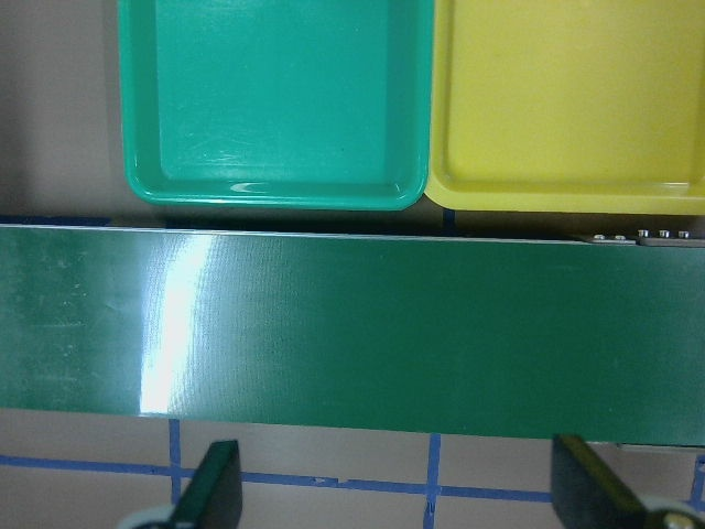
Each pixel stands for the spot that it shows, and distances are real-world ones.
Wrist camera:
dist point (128,143) to point (687,44): 46.0 centimetres
point (396,456) depth (from camera): 47.6 centimetres
point (300,378) depth estimate: 39.7 centimetres
